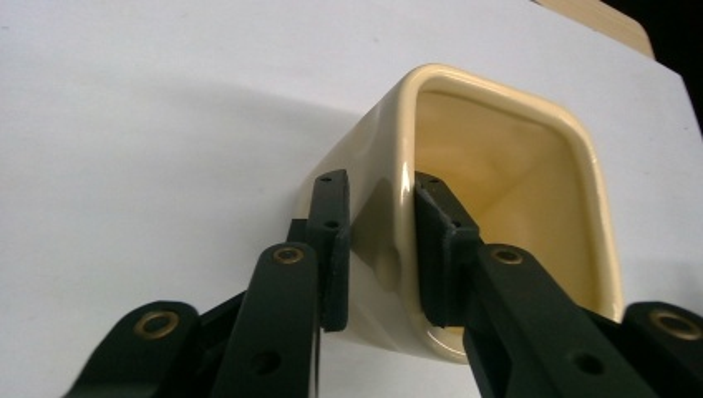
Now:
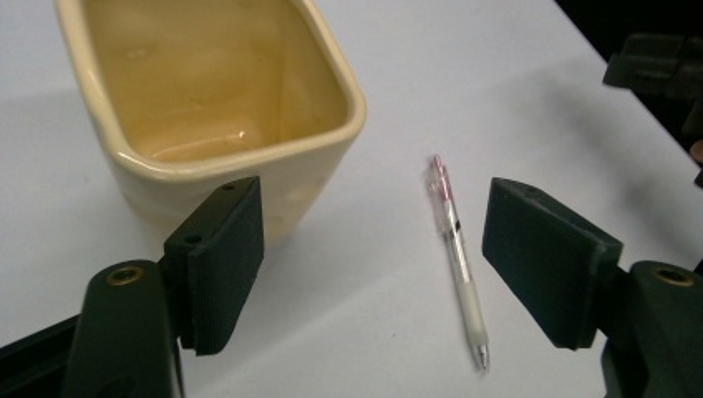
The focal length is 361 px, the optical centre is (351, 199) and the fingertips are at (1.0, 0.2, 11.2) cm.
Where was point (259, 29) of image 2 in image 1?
[510, 150]
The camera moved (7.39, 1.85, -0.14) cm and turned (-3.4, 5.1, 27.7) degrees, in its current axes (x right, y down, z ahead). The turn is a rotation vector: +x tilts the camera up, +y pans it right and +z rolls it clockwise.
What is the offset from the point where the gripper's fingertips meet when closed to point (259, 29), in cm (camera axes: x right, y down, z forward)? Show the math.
Match in image 1: (510, 150)
Lens distortion: small
Corrected for the turn = (510, 150) rotated by (3.4, -5.1, -27.7) degrees = (431, 71)
Shift in x = 431 - 259 = 172 px
Pixels from centre = 431 - 351 = 80 px
Depth = (focal length * move right - pixels from centre * move ahead) / shift = (361 * 7.39 - 80 * (-0.14)) / 172 = (2667.79 - (-11.2)) / 172 = 2678.99 / 172 = 15.6 cm
Right of the camera = (x - centre x) * depth / focal length = (259 - 351) * 15.6 / 361 = -4.0 cm
Down from the camera = (y - centre y) * depth / focal length = (29 - 199) * 15.6 / 361 = -7.3 cm
From the fingertips = (right, down, depth) - fingertips = (-4.0, -7.3, 15.6) - (1.0, 0.2, 11.2) = (-5.0, -7.5, 4.4) cm
Would closing now pinch that exact spot? no
